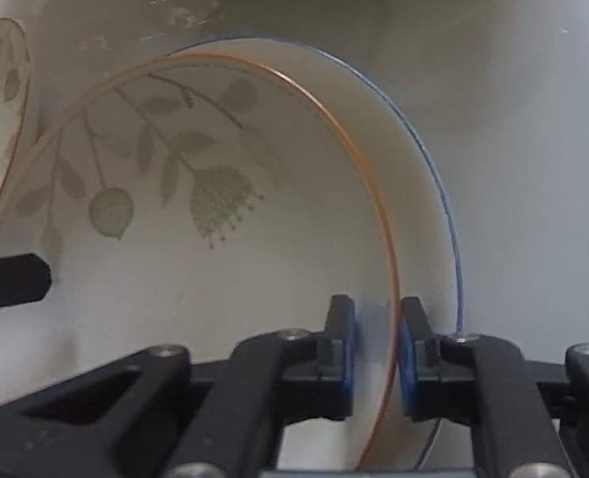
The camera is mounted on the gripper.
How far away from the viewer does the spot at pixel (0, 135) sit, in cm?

about 35.6 cm

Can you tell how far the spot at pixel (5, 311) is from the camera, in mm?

about 212 mm

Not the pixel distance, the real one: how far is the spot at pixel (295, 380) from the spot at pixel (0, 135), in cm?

about 33.9 cm

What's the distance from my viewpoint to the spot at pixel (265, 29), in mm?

about 261 mm

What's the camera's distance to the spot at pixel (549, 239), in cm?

about 17.9 cm

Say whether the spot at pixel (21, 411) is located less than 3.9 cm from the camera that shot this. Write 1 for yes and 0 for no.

0

